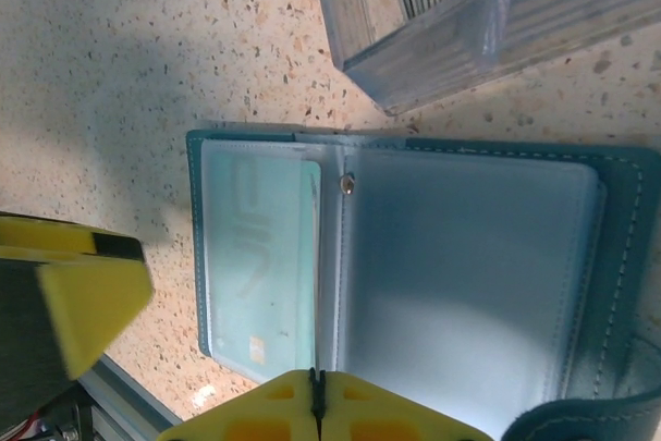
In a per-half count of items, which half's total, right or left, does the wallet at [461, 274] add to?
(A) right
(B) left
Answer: (A)
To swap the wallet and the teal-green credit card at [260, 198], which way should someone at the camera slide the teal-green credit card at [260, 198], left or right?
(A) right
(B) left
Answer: (A)
